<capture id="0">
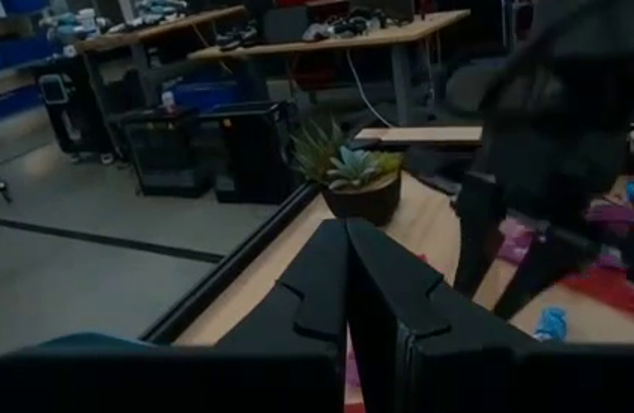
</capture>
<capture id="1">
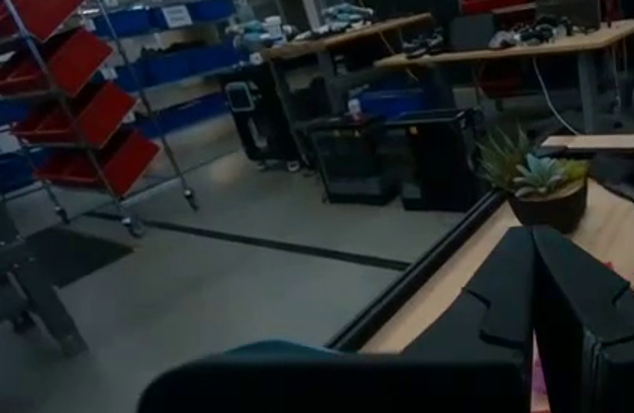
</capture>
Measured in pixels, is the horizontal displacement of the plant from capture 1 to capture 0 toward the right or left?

left

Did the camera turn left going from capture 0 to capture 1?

yes

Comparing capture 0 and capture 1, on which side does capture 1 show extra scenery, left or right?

left

